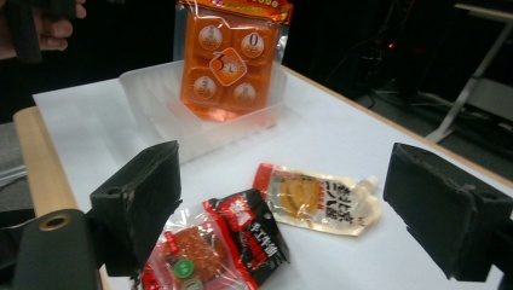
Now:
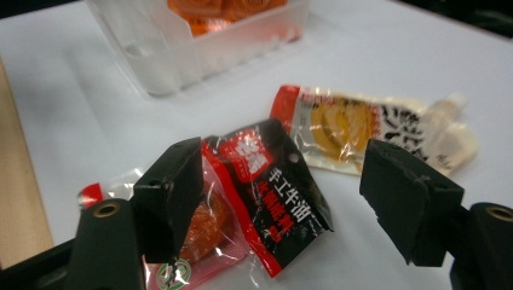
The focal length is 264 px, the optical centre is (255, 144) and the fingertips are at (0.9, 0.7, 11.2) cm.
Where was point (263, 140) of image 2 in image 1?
[247, 203]
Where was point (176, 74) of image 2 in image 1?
[186, 150]
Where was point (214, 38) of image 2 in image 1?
[215, 129]
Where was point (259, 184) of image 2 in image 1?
[244, 232]
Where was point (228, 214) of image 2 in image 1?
[225, 252]
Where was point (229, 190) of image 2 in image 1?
[226, 236]
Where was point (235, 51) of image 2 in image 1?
[228, 136]
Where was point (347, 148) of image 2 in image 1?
[302, 210]
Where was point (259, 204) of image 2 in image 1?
[244, 246]
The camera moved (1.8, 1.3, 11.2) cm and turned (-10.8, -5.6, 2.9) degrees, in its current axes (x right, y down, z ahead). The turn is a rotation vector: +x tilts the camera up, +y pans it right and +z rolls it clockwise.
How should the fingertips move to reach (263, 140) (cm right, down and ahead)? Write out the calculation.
Match in image 1: (247, 203)
Lens distortion: small
Corrected for the turn = (247, 203) rotated by (10.8, 5.6, -2.9) degrees = (274, 152)
Disparity in y = 152 - 140 = 12 px
Pixels from centre = 152 - 144 = 8 px
Depth = (focal length * move down - pixels from centre * move ahead) / disparity = (264 * 1.3 - 8 * 11.2) / 12 = (343.2 - 89.6) / 12 = 253.6 / 12 = 21.1 cm
Right of the camera = (x - centre x) * depth / focal length = (263 - 255) * 21.1 / 264 = 0.6 cm
Down from the camera = (y - centre y) * depth / focal length = (140 - 144) * 21.1 / 264 = -0.3 cm
From the fingertips = (right, down, depth) - fingertips = (0.6, -0.3, 21.1) - (0.9, 0.7, 11.2) = (-0.3, -1.0, 9.9) cm
Between the fingers? no
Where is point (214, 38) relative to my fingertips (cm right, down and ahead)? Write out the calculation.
Match in image 1: (215, 129)
Lens distortion: small
Corrected for the turn = (215, 129) rotated by (10.8, 5.6, -2.9) degrees = (238, 80)
Disparity in y = 80 - 38 = 42 px
Pixels from centre = 80 - 144 = -64 px
Depth = (focal length * move down - pixels from centre * move ahead) / disparity = (264 * 1.3 - (-64) * 11.2) / 42 = (343.2 - (-716.8)) / 42 = 1060 / 42 = 25.2 cm
Right of the camera = (x - centre x) * depth / focal length = (214 - 255) * 25.2 / 264 = -3.9 cm
Down from the camera = (y - centre y) * depth / focal length = (38 - 144) * 25.2 / 264 = -10.1 cm
From the fingertips = (right, down, depth) - fingertips = (-3.9, -10.1, 25.2) - (0.9, 0.7, 11.2) = (-4.8, -10.8, 14.0) cm
Between the fingers? no
